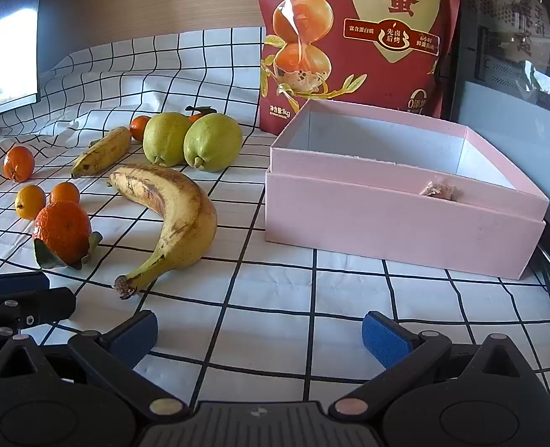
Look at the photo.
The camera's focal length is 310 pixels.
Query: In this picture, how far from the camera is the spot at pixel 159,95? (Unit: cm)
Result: 43.6
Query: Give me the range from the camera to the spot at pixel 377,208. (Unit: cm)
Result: 18.8
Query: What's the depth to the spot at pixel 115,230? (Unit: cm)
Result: 22.6
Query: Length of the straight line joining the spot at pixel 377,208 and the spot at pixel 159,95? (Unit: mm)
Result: 394
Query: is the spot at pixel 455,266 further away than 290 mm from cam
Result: no
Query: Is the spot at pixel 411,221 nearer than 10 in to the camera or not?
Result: yes
